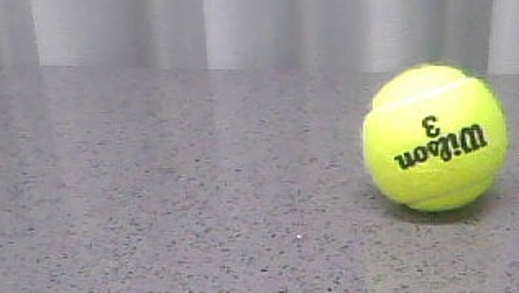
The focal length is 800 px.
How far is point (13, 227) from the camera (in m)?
0.38
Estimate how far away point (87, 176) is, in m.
0.44
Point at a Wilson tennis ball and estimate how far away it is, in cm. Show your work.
Position in the image: (434, 122)
Endpoints: (435, 65), (435, 209)
Size in the image = 209 - 65 = 144 px
Real size ≈ 6.6 cm
Distance from the camera = focal length × real size / size in the image = 800 × 6.6 / 144 = 36.7 cm
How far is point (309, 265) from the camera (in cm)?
33.8
